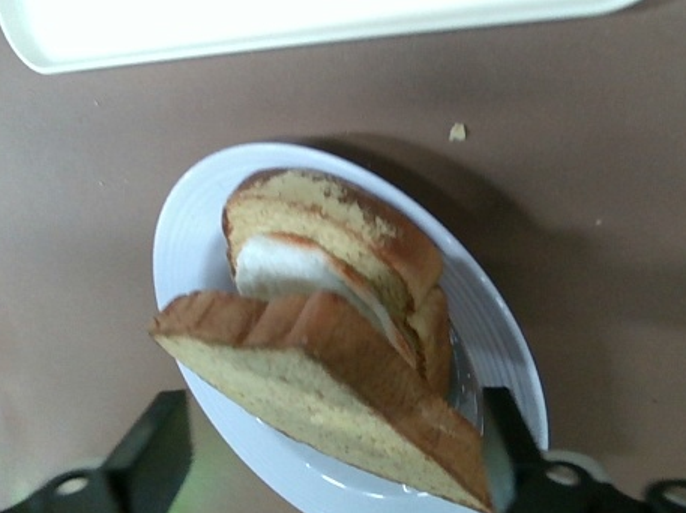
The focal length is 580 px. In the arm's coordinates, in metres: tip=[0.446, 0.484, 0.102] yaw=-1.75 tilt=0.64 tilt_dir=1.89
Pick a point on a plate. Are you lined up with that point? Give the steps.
Plate: pixel (188, 243)
Where the gripper would land, going straight down: (382, 355)
Gap right in the image ≈ -0.144 m
Gap up in the image ≈ -0.021 m, ignoring height (the point only appears above the landing spot because of the viewpoint)
Image right, in the arm's axes = (cos(yaw), sin(yaw)) = (cos(-1.75), sin(-1.75)) = (-0.178, -0.984)
Image up, in the arm's axes = (-sin(yaw), cos(yaw)) = (0.984, -0.178)
Move = gap right · image right + gap up · image up = -0.144 · (-0.178, -0.984) + (-0.021) · (0.984, -0.178) = (0.005, 0.145) m
Target = tip + move = (0.446, 0.484) + (0.005, 0.145) = (0.451, 0.629) m
Distance to move = √(0.005² + 0.145²) = 0.145 m
Lined up (within 0.02 m)? 0.145 ≥ 0.02, so no
